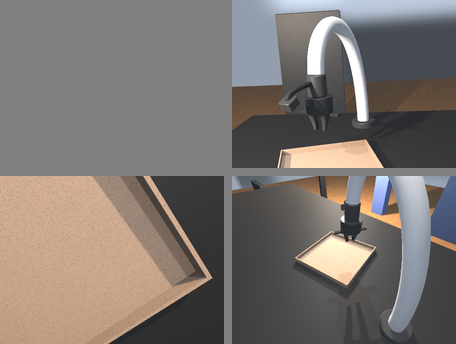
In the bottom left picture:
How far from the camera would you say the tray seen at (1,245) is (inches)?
6.5 in
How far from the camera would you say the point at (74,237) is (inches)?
7.0 in
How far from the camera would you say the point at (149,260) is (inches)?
7.9 in
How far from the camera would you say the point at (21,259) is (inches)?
6.8 in
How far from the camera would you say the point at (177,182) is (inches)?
7.4 in
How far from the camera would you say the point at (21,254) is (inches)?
6.8 in
